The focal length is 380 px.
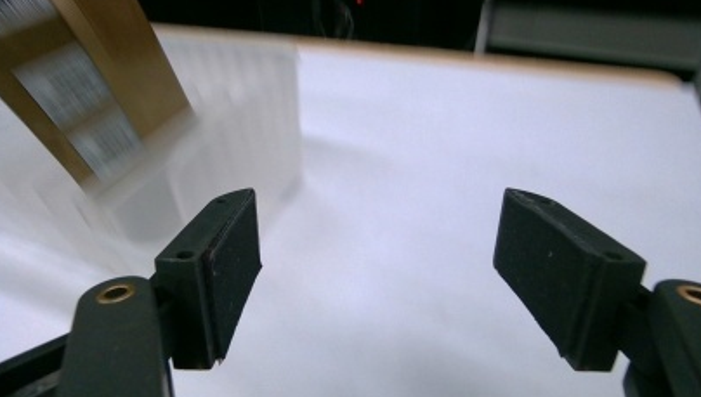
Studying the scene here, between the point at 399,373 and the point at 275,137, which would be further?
the point at 275,137

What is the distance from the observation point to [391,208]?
255 mm

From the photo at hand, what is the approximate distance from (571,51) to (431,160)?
1474mm

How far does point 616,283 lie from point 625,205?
0.728 ft

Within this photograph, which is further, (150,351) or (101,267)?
(101,267)

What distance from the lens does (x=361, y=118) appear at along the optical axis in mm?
344

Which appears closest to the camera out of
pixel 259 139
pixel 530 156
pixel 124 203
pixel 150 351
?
pixel 150 351

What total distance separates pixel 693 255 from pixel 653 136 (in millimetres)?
130

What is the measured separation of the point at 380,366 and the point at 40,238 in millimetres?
219

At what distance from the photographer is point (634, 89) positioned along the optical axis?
0.361m

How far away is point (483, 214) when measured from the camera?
24.6 cm

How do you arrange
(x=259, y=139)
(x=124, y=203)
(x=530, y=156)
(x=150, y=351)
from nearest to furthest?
(x=150, y=351) < (x=124, y=203) < (x=259, y=139) < (x=530, y=156)

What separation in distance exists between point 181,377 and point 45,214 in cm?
11.0

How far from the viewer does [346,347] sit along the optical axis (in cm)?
18.4

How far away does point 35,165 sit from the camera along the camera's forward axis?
319 mm

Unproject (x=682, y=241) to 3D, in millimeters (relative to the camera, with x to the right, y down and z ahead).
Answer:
(194, 25, 222)

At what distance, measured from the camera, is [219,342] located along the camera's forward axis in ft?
0.240

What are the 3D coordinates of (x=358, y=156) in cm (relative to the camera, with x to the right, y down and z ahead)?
(0.6, -3.3, 30.0)

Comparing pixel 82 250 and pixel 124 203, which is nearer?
pixel 124 203

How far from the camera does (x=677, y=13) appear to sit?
4.095 ft

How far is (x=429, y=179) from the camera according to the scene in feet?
0.902

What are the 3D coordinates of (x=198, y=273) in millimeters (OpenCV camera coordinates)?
(-27, 13, 68)

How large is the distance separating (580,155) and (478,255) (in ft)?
0.451
